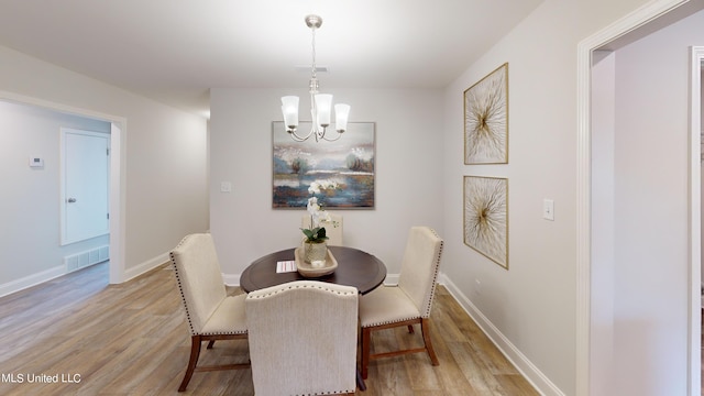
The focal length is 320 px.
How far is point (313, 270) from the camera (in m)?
2.104
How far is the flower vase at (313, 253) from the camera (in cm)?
219.1
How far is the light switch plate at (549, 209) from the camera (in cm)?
189.6
